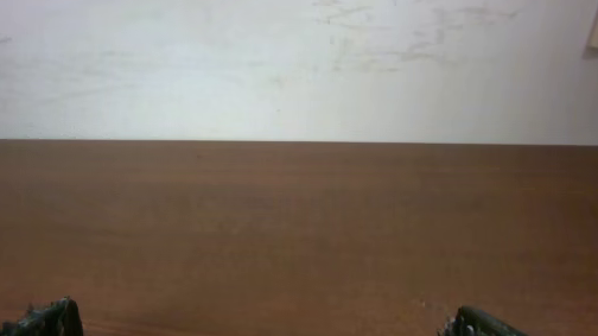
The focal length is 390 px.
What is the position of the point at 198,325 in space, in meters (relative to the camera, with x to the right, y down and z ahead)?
(-0.082, 0.128, 0.303)

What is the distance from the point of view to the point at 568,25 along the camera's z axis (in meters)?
0.54

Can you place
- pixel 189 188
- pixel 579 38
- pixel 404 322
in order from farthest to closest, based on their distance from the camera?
pixel 579 38 > pixel 189 188 > pixel 404 322

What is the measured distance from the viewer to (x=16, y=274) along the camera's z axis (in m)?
0.35

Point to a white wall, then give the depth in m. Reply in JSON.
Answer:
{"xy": [273, 50], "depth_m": 0.578}

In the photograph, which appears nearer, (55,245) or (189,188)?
(55,245)

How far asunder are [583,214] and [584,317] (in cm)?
16.9

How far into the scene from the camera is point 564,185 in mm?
500

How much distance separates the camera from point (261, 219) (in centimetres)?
43.9

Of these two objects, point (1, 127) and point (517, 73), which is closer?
point (517, 73)

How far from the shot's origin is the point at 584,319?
1.026 ft

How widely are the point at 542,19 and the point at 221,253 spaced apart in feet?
1.68

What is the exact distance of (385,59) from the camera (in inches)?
22.62

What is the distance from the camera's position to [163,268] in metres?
0.36

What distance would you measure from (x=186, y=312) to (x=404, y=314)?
0.590 feet

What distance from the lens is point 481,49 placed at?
0.56 meters

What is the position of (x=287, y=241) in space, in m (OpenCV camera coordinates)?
(-0.013, 0.077, 0.400)

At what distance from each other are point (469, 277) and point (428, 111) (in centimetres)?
31.4
